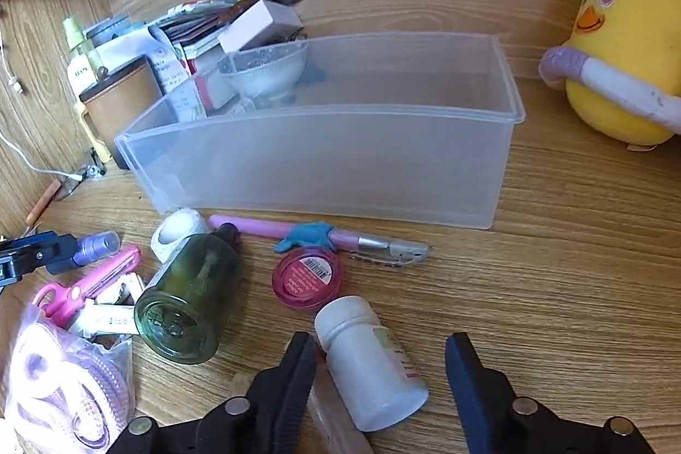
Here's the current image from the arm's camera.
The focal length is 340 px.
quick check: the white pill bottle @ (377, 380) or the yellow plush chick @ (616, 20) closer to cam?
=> the white pill bottle
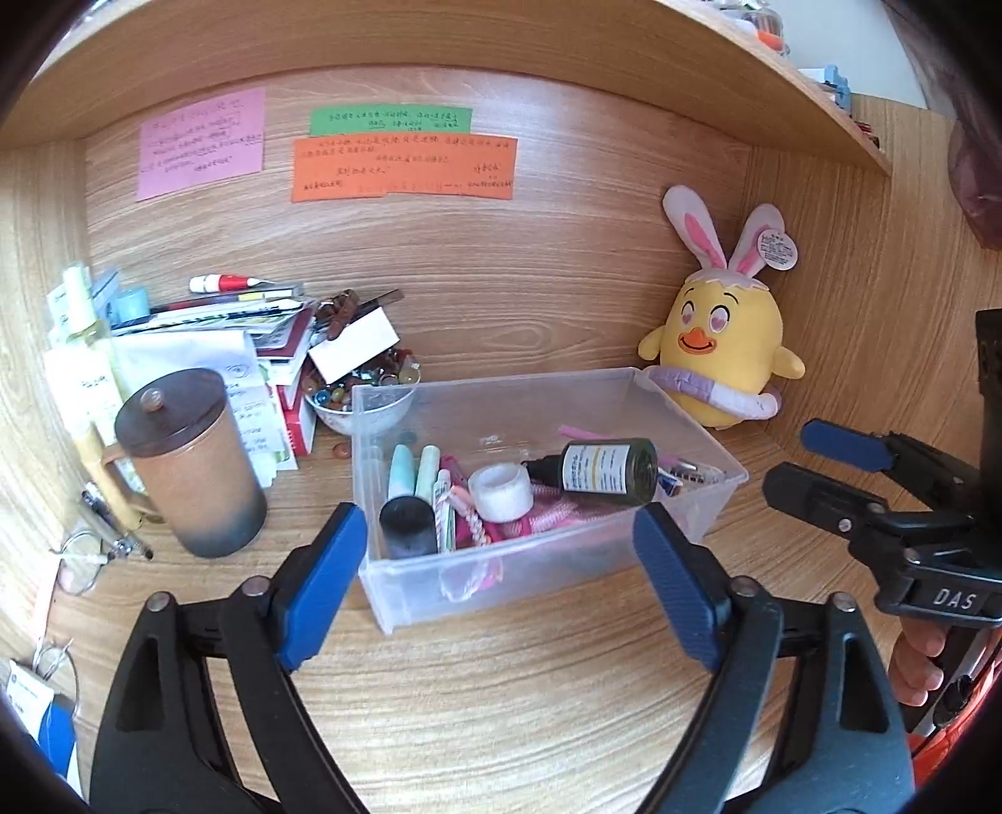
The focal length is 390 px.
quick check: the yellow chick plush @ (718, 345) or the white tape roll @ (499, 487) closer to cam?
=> the white tape roll
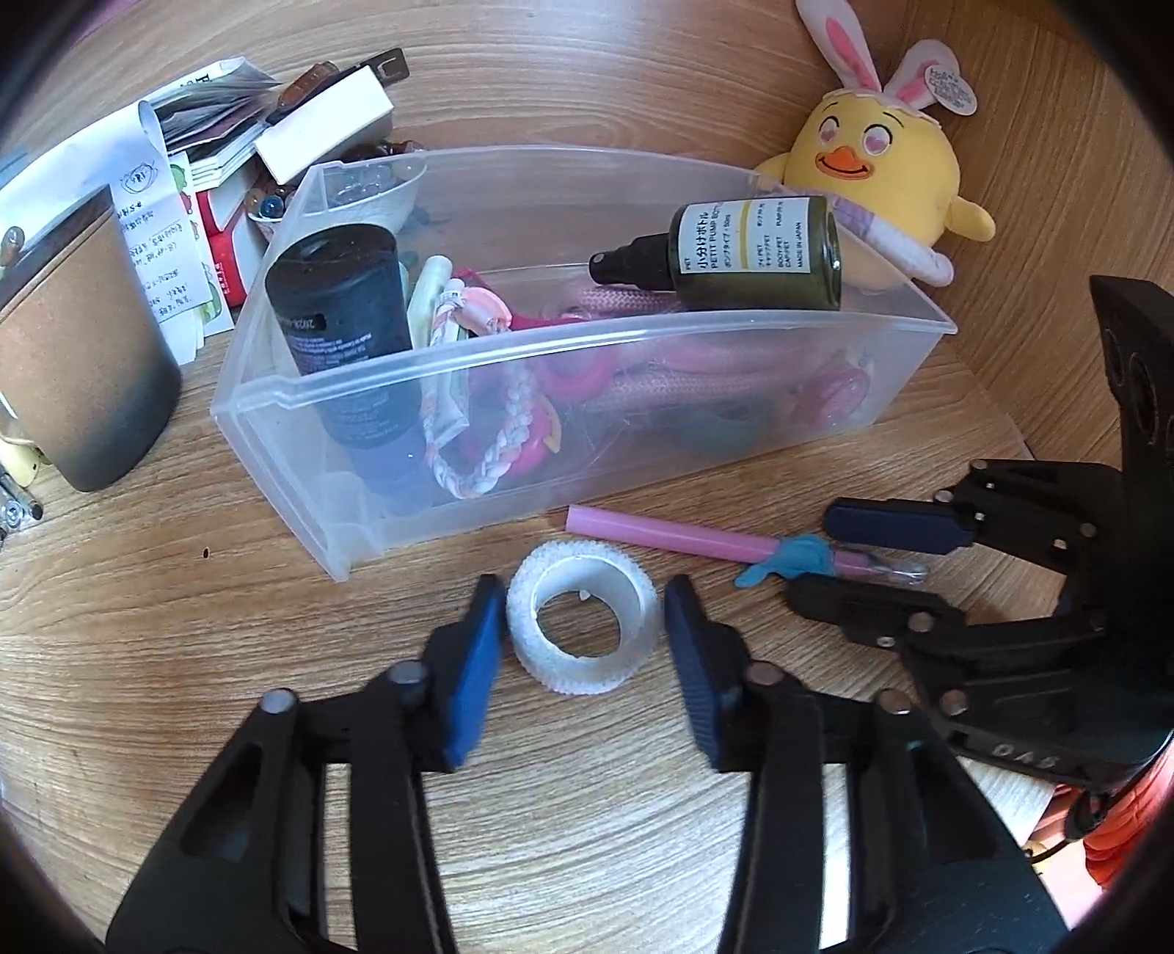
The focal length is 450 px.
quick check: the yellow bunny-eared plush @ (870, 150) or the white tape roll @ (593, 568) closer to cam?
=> the white tape roll
